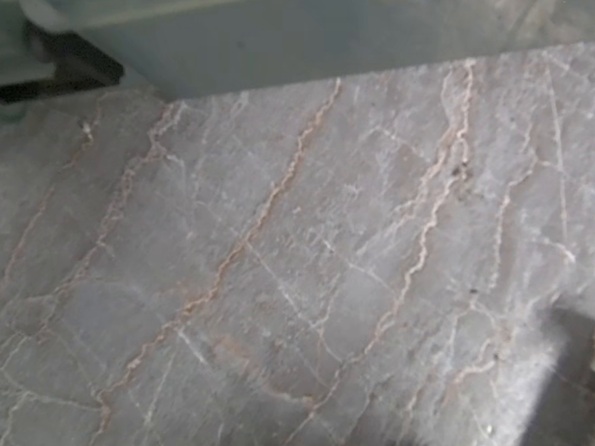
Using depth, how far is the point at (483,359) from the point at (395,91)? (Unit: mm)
56

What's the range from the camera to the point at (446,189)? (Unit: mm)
94

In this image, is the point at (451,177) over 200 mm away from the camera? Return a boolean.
False

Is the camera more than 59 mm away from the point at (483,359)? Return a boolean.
True

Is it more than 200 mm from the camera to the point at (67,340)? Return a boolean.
False

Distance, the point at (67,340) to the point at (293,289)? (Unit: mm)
53

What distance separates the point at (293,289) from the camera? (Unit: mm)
97

